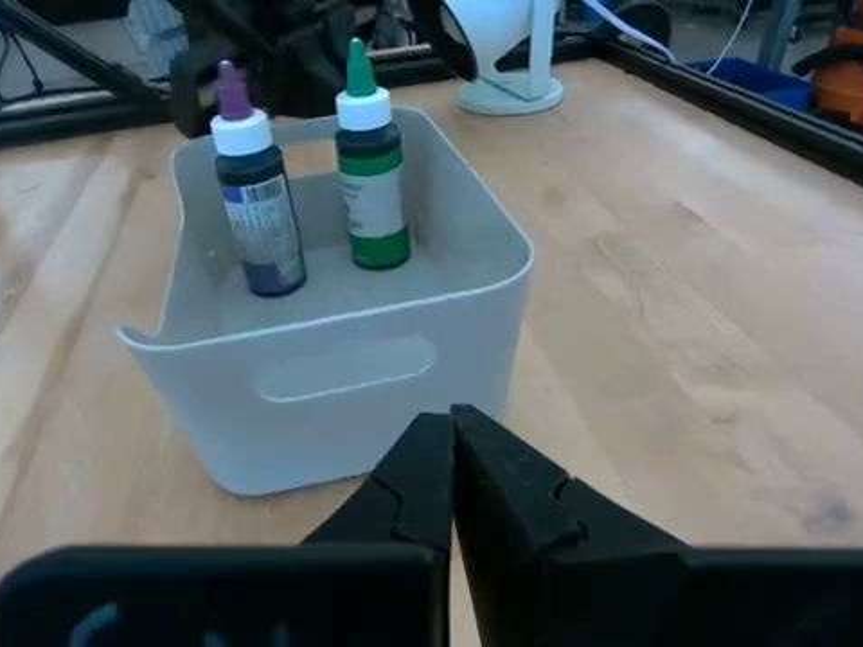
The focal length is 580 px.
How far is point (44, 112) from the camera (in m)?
0.640
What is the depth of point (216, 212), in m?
0.334
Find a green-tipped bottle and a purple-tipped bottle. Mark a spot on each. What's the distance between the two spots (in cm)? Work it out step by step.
Green-tipped bottle: pixel (367, 137), depth ≈ 29.4 cm
Purple-tipped bottle: pixel (249, 162), depth ≈ 28.1 cm
Difference across the image ≈ 5.9 cm
Depth difference = 29.4 − 28.1 = 1.3 cm
Straight-line distance = √(difference across the image² + depth difference²) = √(5.9² + 1.3²) = 6.0 cm
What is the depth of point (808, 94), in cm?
231.2
